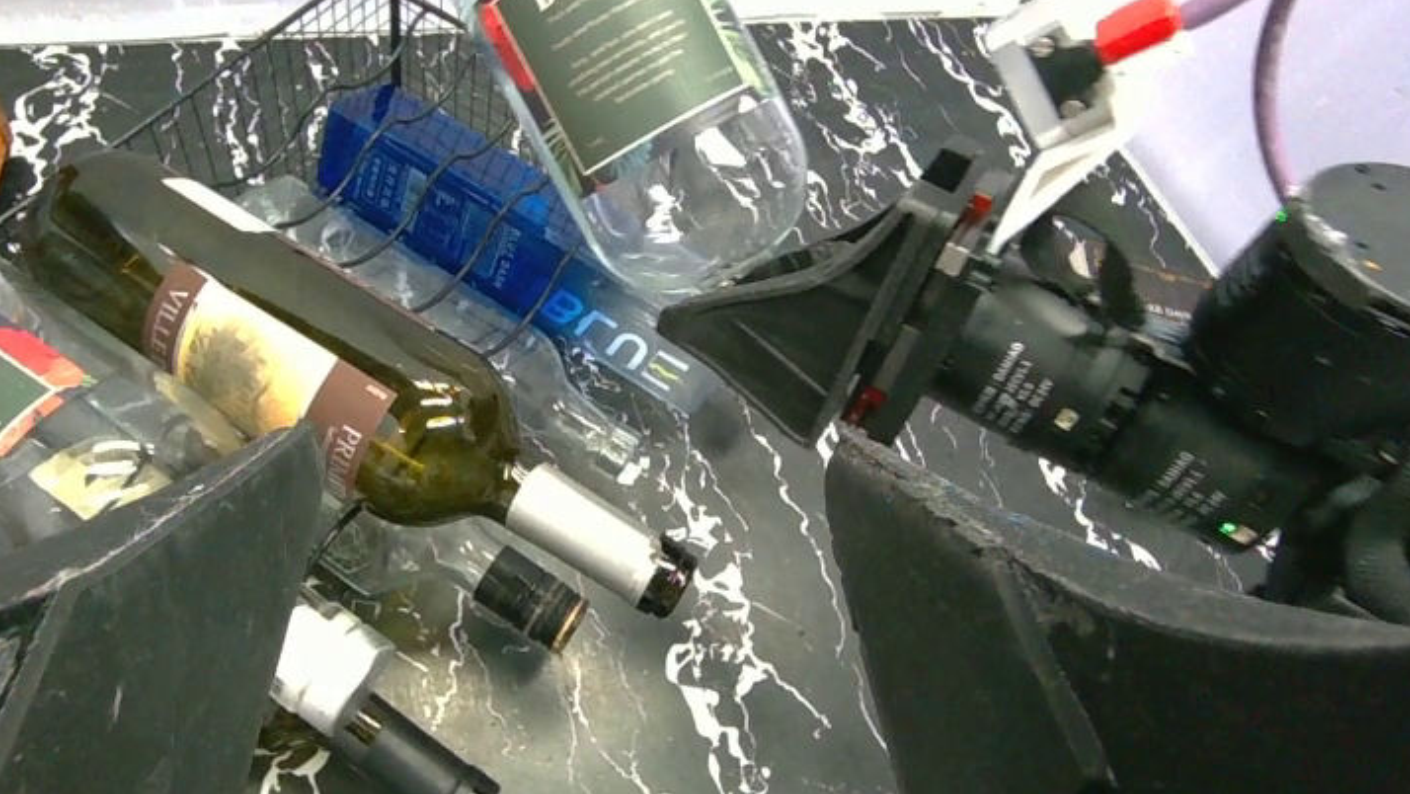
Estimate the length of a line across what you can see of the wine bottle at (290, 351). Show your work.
True size ≈ 29.1 cm
Opposite edges: (41, 197), (682, 594)
Size in the image = √((682 - 41)² + (594 - 197)²) = 754 px
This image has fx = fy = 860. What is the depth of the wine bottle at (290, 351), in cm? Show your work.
Distance = focal length · true size / size in the image = 860 · 29.1 / 754 = 33.2 cm
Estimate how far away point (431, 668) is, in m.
0.42
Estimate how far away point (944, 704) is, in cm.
10.1
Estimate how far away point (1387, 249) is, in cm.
19.8
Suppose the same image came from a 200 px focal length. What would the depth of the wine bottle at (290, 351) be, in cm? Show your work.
Distance = focal length · true size / size in the image = 200 · 29.1 / 754 = 7.7 cm
